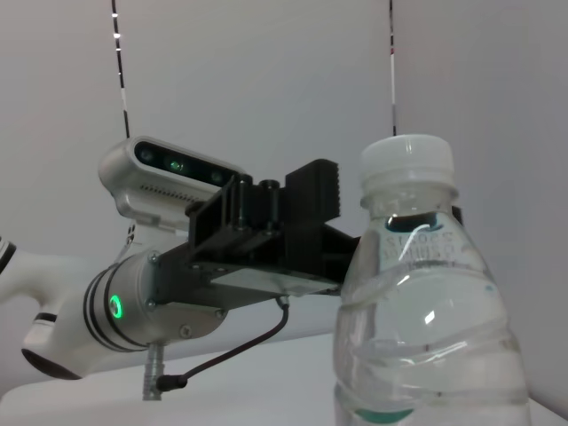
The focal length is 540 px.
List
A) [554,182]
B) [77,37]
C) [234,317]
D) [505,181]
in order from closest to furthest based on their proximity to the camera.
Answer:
[554,182]
[505,181]
[77,37]
[234,317]

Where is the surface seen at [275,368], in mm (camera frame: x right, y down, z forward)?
(-20, 210, 732)

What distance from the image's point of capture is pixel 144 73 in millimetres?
738

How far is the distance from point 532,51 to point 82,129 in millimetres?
558

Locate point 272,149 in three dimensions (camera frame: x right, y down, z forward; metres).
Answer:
(-0.027, -0.096, 0.796)

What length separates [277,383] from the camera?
0.689 metres

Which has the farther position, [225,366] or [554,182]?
[225,366]

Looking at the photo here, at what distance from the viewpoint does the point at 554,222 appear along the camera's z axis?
563 mm

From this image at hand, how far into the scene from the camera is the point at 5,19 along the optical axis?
686 mm

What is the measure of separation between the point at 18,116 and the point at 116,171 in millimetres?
464

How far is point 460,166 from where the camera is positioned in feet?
2.286

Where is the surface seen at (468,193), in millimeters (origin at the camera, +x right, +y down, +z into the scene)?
(227, -27, 688)

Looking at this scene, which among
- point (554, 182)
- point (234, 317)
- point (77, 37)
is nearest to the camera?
point (554, 182)

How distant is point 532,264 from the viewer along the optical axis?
1.963ft

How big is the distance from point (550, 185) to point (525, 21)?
175 millimetres

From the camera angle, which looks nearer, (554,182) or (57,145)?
(554,182)

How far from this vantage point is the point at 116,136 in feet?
2.424

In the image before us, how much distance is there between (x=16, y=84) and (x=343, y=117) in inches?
17.73

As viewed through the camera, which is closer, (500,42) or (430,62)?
(500,42)

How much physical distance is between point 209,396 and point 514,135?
0.471 metres

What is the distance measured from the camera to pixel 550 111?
1.814 feet

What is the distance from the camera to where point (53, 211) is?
0.728 m

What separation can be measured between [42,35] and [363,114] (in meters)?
0.457
